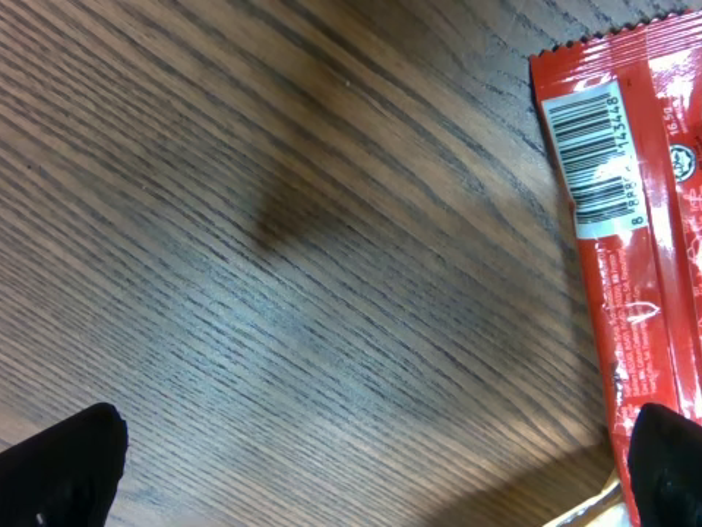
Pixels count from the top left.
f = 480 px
Ignoring sideways offset, the red stick packet is ahead of the fingertips along the gripper's axis by 38 millimetres.
In the wrist camera image, the vertical offset of the red stick packet from the gripper's pointing line is 62 millimetres up.
To line up with the red stick packet, the gripper must shift right.
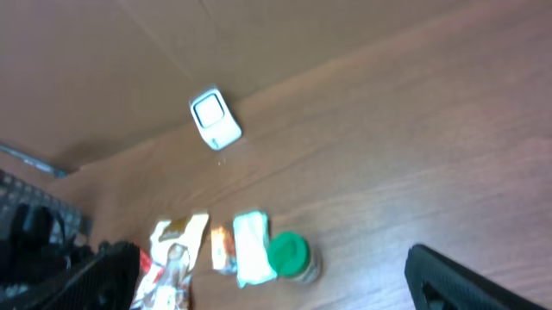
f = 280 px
Ignoring sideways offset, the green lid is ahead of the fingertips along the gripper's axis by 258 millimetres.
To line up with the green lid, the gripper must shift right.
